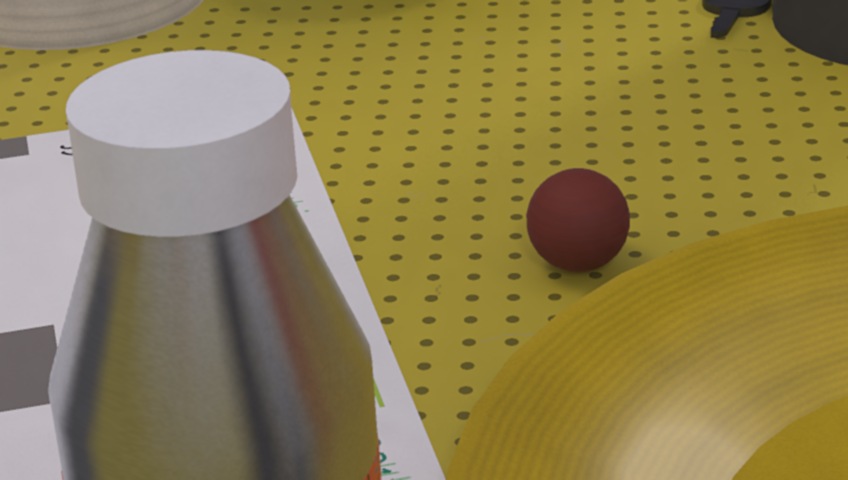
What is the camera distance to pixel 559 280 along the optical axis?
19.86 inches

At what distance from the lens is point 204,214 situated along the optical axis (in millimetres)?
266

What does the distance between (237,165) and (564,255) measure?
23.8 centimetres

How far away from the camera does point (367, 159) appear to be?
56.6cm

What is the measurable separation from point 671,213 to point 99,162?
0.939ft

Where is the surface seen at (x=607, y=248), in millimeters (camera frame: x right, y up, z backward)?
(45, -2, -495)

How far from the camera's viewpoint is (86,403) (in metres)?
0.280

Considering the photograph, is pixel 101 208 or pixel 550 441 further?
pixel 550 441

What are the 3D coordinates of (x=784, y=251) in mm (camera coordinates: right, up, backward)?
(84, -3, -478)

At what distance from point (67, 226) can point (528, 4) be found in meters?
0.186

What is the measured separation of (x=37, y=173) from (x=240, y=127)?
0.314 metres

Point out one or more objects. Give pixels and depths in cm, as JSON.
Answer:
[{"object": "ball", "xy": [578, 220], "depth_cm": 49.1}]

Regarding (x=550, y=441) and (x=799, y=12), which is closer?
(x=550, y=441)

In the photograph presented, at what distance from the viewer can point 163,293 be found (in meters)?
0.271

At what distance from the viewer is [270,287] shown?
275 mm

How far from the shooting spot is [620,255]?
1.685 feet

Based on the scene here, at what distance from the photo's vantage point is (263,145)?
26.7 centimetres

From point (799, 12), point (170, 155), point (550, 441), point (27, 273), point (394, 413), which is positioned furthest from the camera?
point (799, 12)
